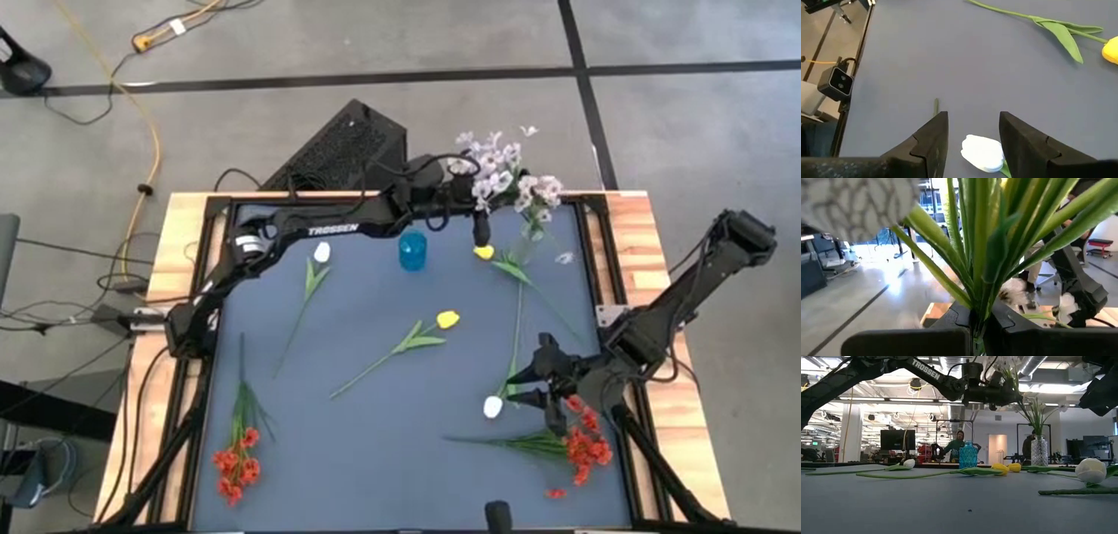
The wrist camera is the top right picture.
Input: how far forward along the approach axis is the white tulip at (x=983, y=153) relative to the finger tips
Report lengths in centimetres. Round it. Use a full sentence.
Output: In the gripper's forward direction, the gap from the tips to the white tulip at (x=983, y=153) measures 6 cm.
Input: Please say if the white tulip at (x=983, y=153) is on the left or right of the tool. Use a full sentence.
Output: With the gripper as reference, the white tulip at (x=983, y=153) sits to the right.
